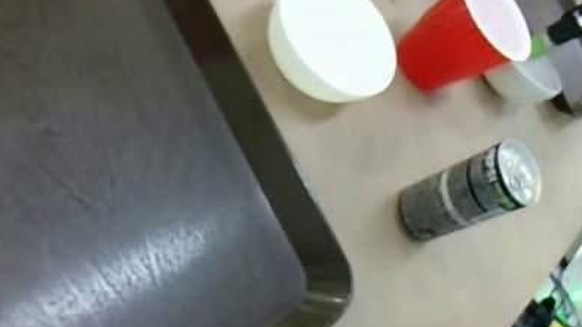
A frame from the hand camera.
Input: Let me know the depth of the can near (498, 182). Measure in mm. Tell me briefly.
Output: Roughly 366 mm from the viewpoint.
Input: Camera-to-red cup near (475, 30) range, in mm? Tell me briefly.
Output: Approximately 432 mm.
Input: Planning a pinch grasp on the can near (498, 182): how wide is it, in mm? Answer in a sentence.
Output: I'd put it at 48 mm.
